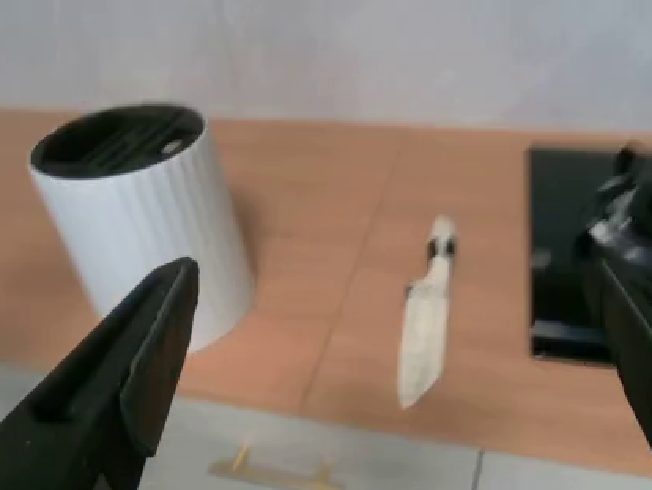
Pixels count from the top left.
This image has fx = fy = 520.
To grasp the knife, what opening width is needed in cm?
Answer: 4.5 centimetres
I want the one farther from the camera, the holder or the knife.
Answer: The knife
